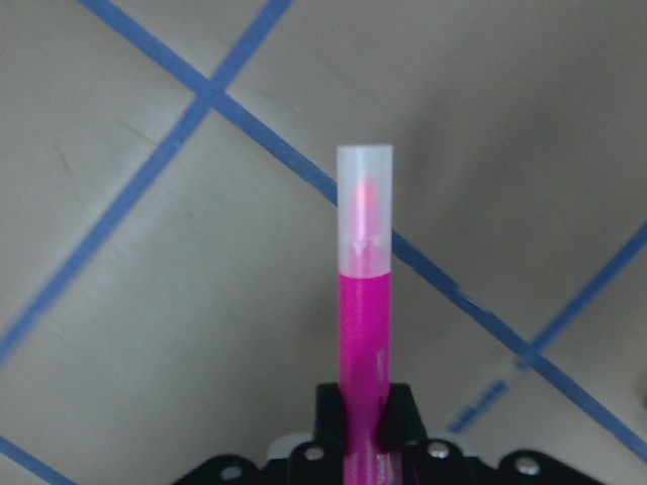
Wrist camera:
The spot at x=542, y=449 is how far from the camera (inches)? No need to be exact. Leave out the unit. 12
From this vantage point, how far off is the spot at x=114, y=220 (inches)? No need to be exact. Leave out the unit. 10
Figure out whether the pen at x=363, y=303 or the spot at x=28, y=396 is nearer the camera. pen at x=363, y=303
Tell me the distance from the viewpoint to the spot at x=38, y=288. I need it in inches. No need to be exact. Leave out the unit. 10
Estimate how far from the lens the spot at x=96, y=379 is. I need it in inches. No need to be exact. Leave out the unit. 11
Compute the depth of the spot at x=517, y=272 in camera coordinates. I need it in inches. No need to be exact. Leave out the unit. 11
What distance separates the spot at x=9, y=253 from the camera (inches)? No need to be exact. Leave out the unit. 10
